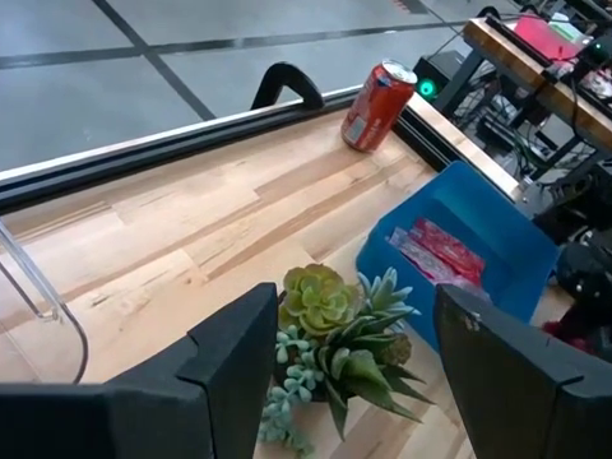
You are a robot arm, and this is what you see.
**does the succulent seen at (321,301) fall within 91 mm of gripper tips
A. Yes
B. No**
B. No

